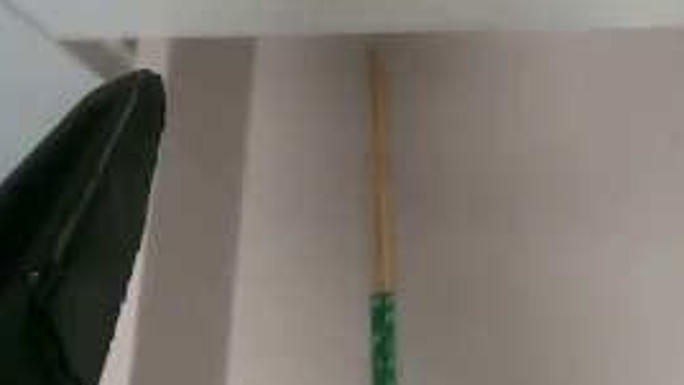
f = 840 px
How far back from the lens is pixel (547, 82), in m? Its depth is about 0.536 meters.
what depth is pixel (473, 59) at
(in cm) About 54.9 centimeters.
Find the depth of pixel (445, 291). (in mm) Depth: 516 millimeters.
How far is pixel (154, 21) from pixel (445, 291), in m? Roughly 0.247 meters in a straight line.
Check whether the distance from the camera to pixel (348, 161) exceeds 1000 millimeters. no
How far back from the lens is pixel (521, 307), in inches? It's about 19.9 inches away.
